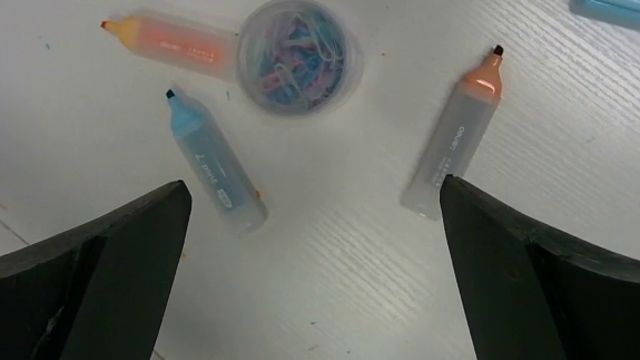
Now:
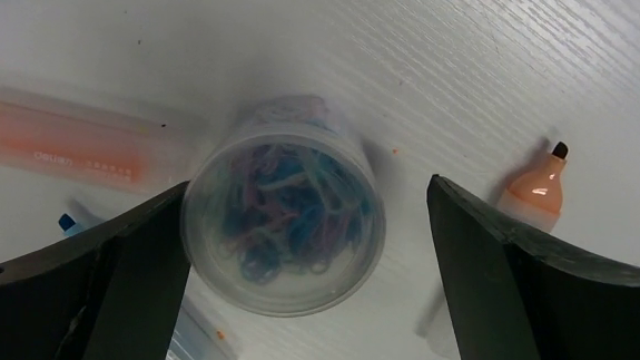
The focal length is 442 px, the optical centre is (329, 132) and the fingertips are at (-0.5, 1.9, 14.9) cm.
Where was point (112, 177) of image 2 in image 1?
[202, 59]
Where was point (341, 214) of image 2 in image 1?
[331, 62]
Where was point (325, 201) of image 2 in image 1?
[322, 54]
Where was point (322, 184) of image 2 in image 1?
[321, 44]
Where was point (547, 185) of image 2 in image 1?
[489, 75]
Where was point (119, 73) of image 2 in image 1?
out of view
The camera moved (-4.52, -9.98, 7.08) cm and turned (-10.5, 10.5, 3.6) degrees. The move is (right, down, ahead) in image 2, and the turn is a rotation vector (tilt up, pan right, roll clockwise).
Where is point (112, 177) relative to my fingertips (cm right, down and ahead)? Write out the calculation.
In image 1: (202, 59)
Lens distortion: small
Corrected for the turn = (202, 59) rotated by (10.5, -10.5, -3.6) degrees = (91, -25)
Parallax in y = -25 − 177 = -202 px
Pixels from centre = -25 − 132 = -157 px
Depth = (focal length × move down − pixels from centre × move ahead) ÷ parallax = (442 × (-9.98) − (-157) × 7.08) ÷ (-202) = (-4411.16 − (-1111.56)) ÷ (-202) = -3299.6 ÷ (-202) = 16.3 cm
Right of the camera = (x − centre x) × depth ÷ focal length = (112 − 329) × 16.3 ÷ 442 = -8.0 cm
Down from the camera = (y − centre y) × depth ÷ focal length = (177 − 132) × 16.3 ÷ 442 = 1.7 cm
Offset = (right, down, depth) − fingertips = (-8.0, 1.7, 16.3) − (-0.5, 1.9, 14.9) = (-7.5, -0.2, 1.4) cm
Between the fingers? no
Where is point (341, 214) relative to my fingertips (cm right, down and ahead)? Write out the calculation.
In image 1: (331, 62)
Lens distortion: small
Corrected for the turn = (331, 62) rotated by (10.5, -10.5, -3.6) degrees = (240, -24)
Parallax in y = -24 − 214 = -238 px
Pixels from centre = -24 − 132 = -156 px
Depth = (focal length × move down − pixels from centre × move ahead) ÷ parallax = (442 × (-9.98) − (-156) × 7.08) ÷ (-238) = (-4411.16 − (-1104.48)) ÷ (-238) = -3306.68 ÷ (-238) = 13.9 cm
Right of the camera = (x − centre x) × depth ÷ focal length = (341 − 329) × 13.9 ÷ 442 = 0.4 cm
Down from the camera = (y − centre y) × depth ÷ focal length = (214 − 132) × 13.9 ÷ 442 = 2.6 cm
Offset = (right, down, depth) − fingertips = (0.4, 2.6, 13.9) − (-0.5, 1.9, 14.9) = (0.9, 0.7, -1.0) cm
Between the fingers? yes
